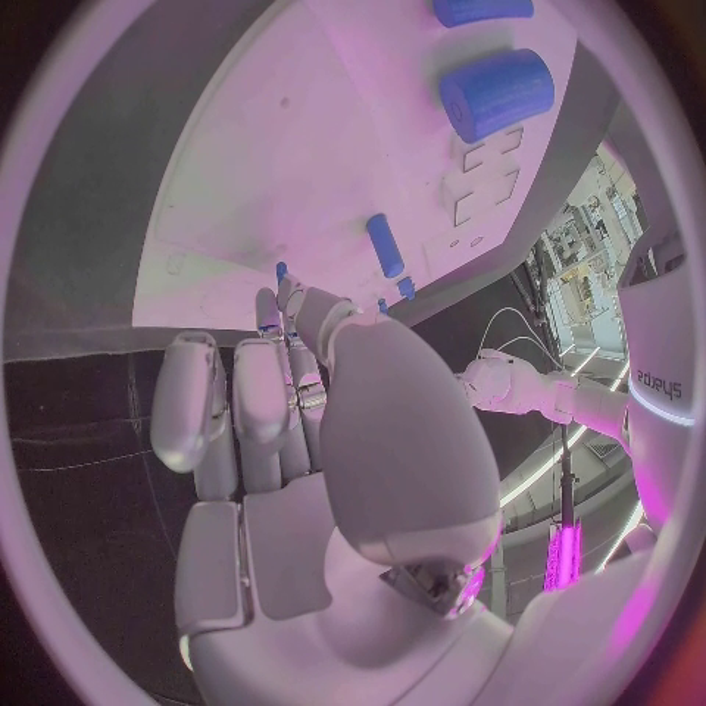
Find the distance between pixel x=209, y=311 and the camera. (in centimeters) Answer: 18
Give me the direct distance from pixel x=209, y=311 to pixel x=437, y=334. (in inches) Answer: 30
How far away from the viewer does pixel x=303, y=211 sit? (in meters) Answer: 0.12
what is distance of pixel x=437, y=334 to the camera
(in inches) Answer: 29
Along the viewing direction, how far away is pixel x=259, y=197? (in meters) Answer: 0.10
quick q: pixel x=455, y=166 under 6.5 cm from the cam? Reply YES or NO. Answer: NO
